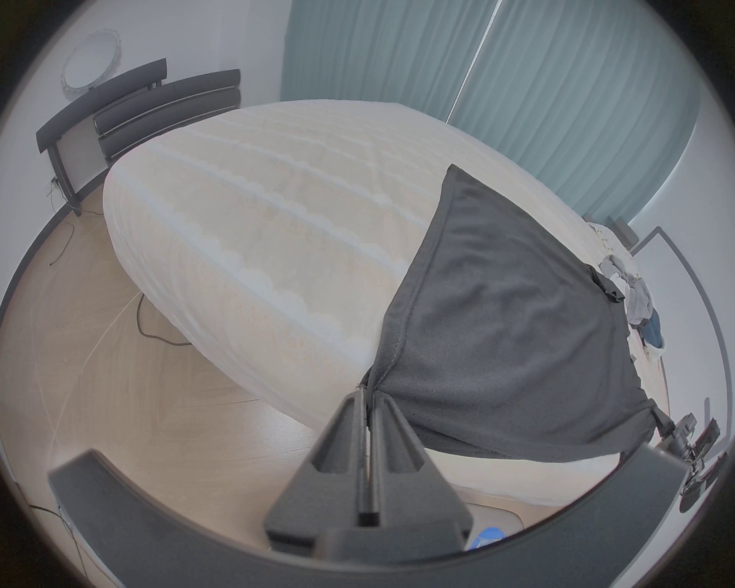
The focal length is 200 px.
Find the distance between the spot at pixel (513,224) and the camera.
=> 23.9 cm
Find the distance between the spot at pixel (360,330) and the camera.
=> 12.4 cm
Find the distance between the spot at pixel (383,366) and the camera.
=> 10.7 cm
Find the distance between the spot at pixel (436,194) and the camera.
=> 25.1 cm
